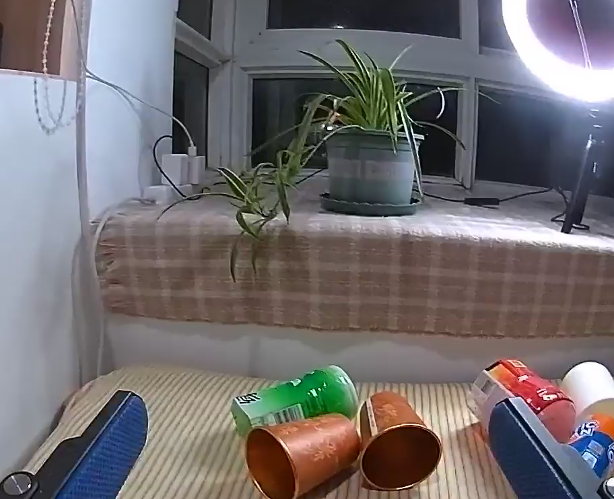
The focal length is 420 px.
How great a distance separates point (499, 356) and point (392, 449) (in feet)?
0.800

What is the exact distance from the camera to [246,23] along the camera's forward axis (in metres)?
1.114

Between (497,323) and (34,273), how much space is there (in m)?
0.580

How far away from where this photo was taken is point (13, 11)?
1.363 ft

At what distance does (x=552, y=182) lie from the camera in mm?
1185

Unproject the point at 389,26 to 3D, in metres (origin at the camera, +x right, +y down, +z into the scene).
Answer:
(0.243, -0.676, 1.106)

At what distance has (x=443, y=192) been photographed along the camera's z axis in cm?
112.0

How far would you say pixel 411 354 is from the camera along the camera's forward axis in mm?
515

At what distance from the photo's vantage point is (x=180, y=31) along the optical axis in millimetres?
770

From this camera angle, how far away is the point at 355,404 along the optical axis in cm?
39.3

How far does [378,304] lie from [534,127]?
1.020 meters

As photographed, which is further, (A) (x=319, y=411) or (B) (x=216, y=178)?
(B) (x=216, y=178)

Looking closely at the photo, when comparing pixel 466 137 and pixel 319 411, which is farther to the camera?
pixel 466 137

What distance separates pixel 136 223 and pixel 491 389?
46.9 cm

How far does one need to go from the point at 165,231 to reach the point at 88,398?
235mm

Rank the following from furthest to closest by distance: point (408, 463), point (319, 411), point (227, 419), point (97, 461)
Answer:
point (227, 419) → point (319, 411) → point (408, 463) → point (97, 461)

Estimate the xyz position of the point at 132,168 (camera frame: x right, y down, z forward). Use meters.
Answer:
(-0.286, -0.138, 0.634)

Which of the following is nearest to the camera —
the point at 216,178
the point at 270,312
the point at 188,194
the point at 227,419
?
the point at 227,419

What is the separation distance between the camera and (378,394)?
1.281 ft

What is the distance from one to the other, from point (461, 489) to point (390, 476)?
69 millimetres

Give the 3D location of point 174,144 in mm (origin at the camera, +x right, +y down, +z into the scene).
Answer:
(-261, -210, 773)

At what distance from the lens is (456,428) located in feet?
1.330

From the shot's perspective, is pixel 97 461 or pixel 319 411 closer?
pixel 97 461
